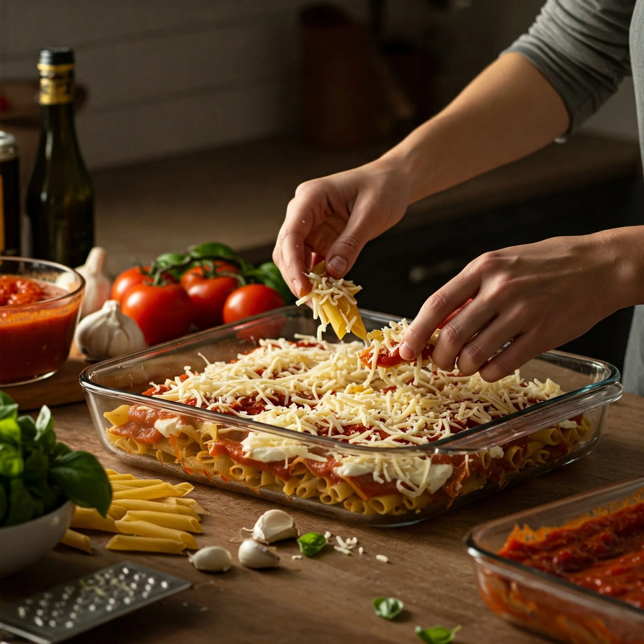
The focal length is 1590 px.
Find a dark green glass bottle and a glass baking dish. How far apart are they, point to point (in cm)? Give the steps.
Dark green glass bottle: at (59, 170), depth ≈ 159.5 cm
Glass baking dish: at (323, 492), depth ≈ 109.7 cm
Difference in the image plane ≈ 37.8 cm
Depth difference = 159.5 − 109.7 = 49.8 cm
Straight-line distance = √(difference in the image plane² + depth difference²) = √(37.8² + 49.8²) = 62.5 cm
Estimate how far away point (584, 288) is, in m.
1.13
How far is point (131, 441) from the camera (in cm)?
118.2
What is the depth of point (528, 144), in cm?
148.3
